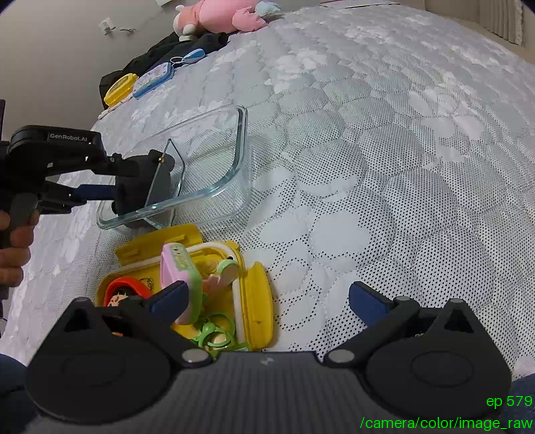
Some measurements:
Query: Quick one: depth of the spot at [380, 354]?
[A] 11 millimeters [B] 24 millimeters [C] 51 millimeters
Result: C
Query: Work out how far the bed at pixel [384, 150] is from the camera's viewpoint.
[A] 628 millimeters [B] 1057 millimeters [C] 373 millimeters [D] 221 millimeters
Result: D
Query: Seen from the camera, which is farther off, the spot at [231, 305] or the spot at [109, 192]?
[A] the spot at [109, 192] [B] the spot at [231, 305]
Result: A
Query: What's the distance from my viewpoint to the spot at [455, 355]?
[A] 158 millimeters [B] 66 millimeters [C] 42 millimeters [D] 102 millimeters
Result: C
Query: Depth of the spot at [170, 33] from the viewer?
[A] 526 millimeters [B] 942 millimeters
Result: B
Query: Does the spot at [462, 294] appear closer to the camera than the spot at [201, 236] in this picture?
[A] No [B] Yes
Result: B
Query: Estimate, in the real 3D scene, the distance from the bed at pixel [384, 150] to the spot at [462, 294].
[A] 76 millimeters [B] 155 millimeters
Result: B
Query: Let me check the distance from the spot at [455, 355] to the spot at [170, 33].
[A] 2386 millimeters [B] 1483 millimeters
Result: B
